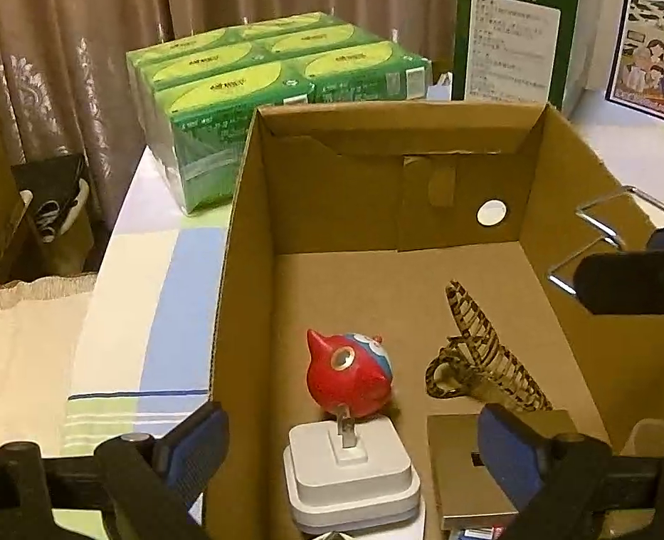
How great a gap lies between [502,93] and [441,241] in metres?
0.22

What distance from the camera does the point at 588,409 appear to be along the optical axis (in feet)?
0.99

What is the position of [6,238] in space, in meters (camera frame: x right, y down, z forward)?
(-0.715, -0.072, 1.007)

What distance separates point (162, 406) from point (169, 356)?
1.66 inches

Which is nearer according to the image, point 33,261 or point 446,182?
point 446,182

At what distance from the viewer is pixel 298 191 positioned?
0.39m

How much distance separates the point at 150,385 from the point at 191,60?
1.146ft

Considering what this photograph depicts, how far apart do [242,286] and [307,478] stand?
0.10 metres

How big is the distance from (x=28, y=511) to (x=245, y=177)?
0.24 metres

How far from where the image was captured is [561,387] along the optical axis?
0.32 meters

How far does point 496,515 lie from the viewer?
0.738 feet

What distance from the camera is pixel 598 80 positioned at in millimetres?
695

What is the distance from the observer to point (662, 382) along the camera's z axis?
231 mm

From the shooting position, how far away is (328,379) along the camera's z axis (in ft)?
0.87

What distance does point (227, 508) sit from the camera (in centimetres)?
17.7

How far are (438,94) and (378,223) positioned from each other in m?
0.28

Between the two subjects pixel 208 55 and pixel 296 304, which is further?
pixel 208 55

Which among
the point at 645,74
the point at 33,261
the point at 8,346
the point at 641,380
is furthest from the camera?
the point at 33,261

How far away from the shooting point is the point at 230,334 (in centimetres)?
21.8

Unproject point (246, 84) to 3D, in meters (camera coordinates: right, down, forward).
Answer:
(-0.078, -0.168, 0.459)

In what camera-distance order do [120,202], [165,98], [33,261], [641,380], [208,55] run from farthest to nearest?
[120,202], [33,261], [208,55], [165,98], [641,380]

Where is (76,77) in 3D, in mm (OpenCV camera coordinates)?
(-763, -572, 1379)
